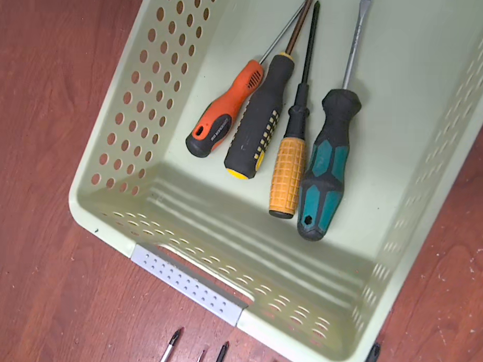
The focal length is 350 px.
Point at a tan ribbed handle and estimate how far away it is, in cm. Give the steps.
Location: (288, 171)
Edges: (279, 217), (295, 138)
Size in pixels = √((295 - 279)² + (217 - 138)²) = 81 px
Actual size ≈ 5.6 cm
Depth = focal length · actual size / size in pixels = 350 · 5.6 / 81 = 24.2 cm
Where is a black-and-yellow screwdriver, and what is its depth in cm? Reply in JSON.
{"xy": [243, 161], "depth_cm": 26.6}
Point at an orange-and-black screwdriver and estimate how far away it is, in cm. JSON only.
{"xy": [211, 130], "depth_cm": 27.9}
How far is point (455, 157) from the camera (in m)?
0.168
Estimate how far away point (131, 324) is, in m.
0.316
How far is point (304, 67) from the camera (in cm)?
27.3
